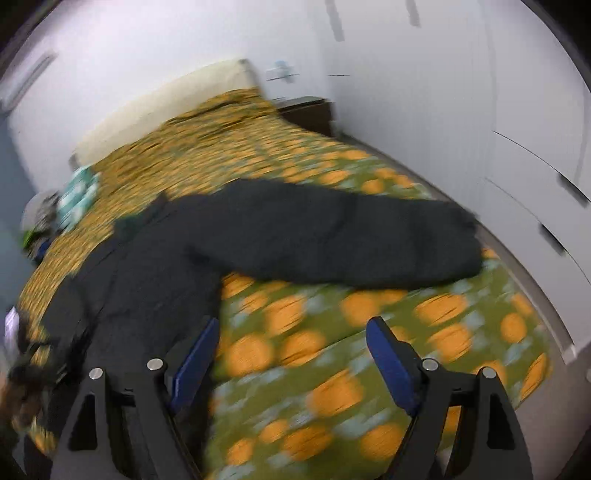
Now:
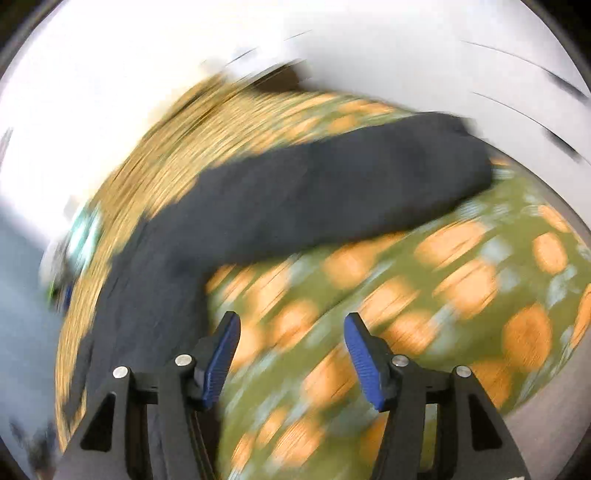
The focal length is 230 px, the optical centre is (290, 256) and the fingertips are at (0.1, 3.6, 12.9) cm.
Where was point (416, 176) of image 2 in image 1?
[424, 250]
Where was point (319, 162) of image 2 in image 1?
[350, 212]
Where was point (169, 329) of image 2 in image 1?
[173, 315]
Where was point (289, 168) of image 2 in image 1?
[323, 209]
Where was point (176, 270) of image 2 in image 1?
[188, 262]
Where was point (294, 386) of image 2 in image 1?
[300, 398]
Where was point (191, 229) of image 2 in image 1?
[211, 229]
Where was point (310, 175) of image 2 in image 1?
[340, 221]
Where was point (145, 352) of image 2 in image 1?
[141, 333]
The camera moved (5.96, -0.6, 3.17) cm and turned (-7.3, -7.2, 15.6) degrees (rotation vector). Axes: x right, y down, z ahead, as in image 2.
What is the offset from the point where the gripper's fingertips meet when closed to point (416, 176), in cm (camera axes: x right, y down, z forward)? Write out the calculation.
Same point in image 1: (424, 250)
Lens distortion: too large to triangulate
Estimated depth ≈ 17.0 cm
Right of the camera ≈ 11.1 cm
Down from the camera ≈ -7.0 cm
Offset = (right, down, depth) − fingertips = (11.1, -7.0, 17.0) − (0.1, 3.6, 12.9) = (11.0, -10.6, 4.1) cm
Would closing now pinch that exact spot? no
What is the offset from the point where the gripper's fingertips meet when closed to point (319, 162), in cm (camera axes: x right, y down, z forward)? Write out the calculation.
Same point in image 1: (350, 212)
Lens distortion: small
Without the rotation = (350, 212) rotated by (7.3, 7.2, -15.6) degrees = (365, 159)
Disparity in x = 365 − 319 = 46 px
Pixels from centre = 365 − 290 = 75 px
Depth = (focal length × move right − pixels from centre × move ahead) ÷ disparity = (230 × 5.96 − 75 × 3.17) ÷ 46 = (1370.8 − 237.75) ÷ 46 = 1133.05 ÷ 46 = 24.6 cm
Right of the camera ≈ 3.4 cm
Down from the camera ≈ -10.8 cm
Offset = (right, down, depth) − fingertips = (3.4, -10.8, 24.6) − (0.1, 3.6, 12.9) = (3.3, -14.4, 11.7) cm
Would closing now pinch that exact spot? no
